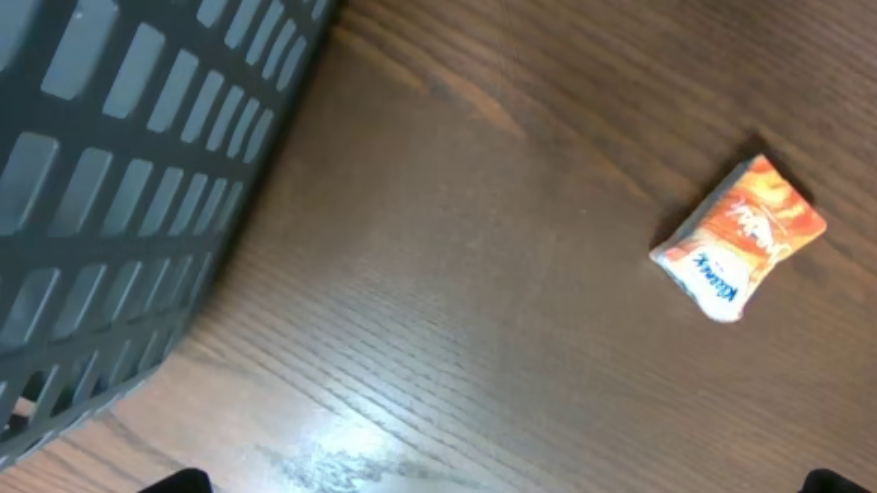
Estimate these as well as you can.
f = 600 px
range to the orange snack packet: 29.8 centimetres
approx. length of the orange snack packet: 7.4 centimetres
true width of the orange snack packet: 4.8 centimetres
